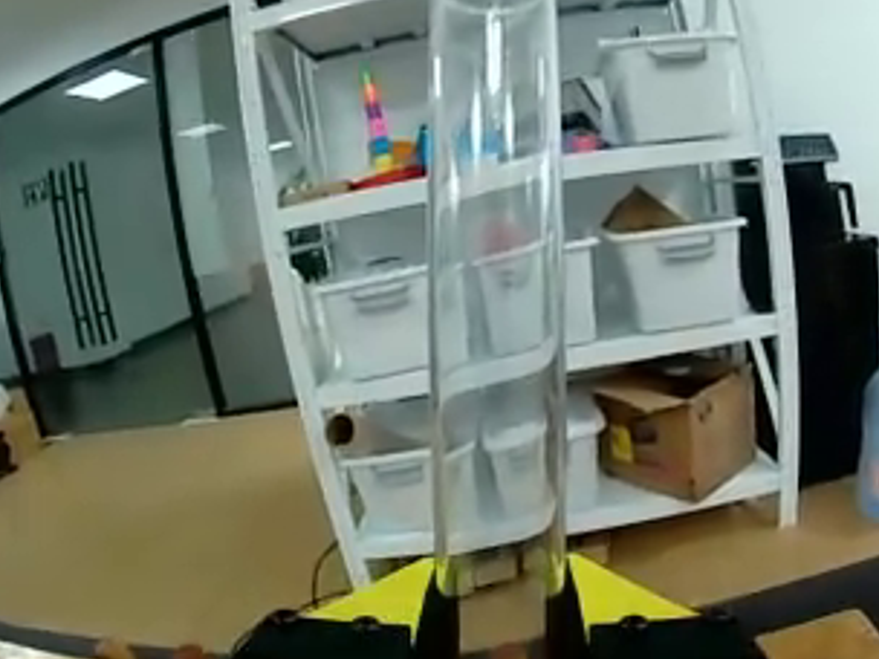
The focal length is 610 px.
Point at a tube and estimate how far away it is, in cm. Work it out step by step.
Position in the image: (495, 247)
Opposite edges: (429, 271), (559, 271)
Apparent size = 559 - 429 = 130 px
Physical size ≈ 2.2 cm
Depth = focal length · physical size / apparent size = 610 · 2.2 / 130 = 10.3 cm
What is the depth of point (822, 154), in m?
1.590
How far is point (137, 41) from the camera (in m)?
2.651
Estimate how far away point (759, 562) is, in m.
1.353
